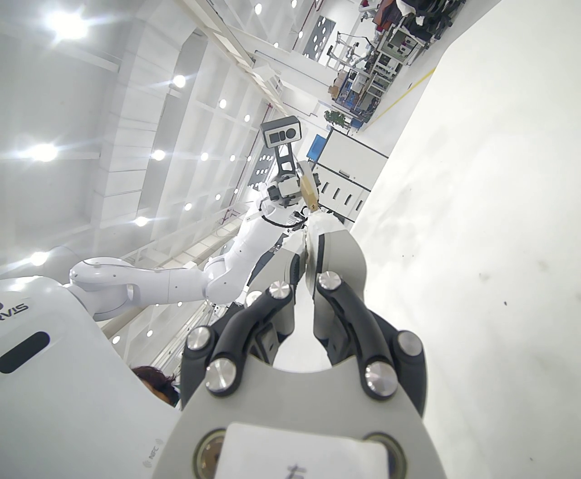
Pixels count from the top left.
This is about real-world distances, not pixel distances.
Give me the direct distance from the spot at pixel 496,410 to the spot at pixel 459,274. approximately 4.1 in
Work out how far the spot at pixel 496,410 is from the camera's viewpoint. approximately 4.3 in
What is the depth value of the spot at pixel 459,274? approximately 7.3 in
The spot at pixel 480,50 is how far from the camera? approximately 12.8 in
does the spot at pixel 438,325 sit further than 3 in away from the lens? yes
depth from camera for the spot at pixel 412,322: approximately 8.5 in
